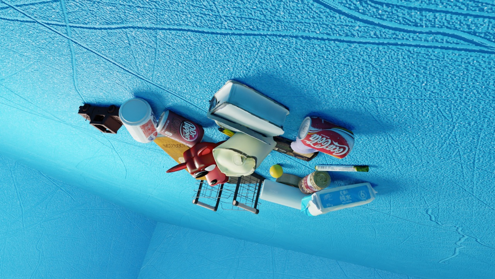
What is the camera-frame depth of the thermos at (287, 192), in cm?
112.1
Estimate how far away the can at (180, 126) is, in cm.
91.8
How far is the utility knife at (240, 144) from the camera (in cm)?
95.2
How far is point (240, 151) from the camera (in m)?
0.793
